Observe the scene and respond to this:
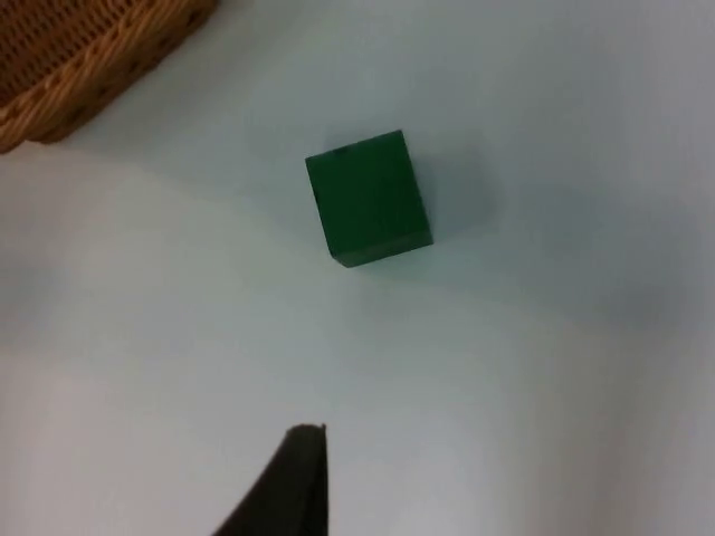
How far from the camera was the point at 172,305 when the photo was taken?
383mm

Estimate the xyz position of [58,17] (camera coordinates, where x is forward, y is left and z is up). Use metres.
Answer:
(0.402, 0.174, 0.158)

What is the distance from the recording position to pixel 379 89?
14.98 inches

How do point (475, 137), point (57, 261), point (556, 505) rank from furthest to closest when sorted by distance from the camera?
point (57, 261), point (475, 137), point (556, 505)

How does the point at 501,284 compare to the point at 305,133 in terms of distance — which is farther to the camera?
the point at 305,133

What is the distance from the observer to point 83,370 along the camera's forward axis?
38.6 cm

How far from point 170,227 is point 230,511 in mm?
161

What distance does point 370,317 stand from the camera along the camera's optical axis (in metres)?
0.367

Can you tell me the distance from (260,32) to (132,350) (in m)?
0.195

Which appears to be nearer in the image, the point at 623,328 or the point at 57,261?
the point at 623,328

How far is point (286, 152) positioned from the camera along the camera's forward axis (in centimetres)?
38.4

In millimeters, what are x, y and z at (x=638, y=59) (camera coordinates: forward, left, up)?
(363, -149, 120)

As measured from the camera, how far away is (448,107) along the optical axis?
374 millimetres

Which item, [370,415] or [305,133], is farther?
[305,133]

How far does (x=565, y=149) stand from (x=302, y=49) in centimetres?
15.7

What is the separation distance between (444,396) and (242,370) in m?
0.110

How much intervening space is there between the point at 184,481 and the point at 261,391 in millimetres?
64

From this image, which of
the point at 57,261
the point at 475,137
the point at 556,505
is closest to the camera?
the point at 556,505

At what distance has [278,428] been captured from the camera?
367 mm

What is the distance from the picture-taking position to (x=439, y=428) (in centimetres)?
35.5

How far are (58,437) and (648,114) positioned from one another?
36.4 cm

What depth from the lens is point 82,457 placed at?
1.248 ft

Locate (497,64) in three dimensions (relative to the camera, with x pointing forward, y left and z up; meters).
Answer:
(0.373, -0.077, 0.122)
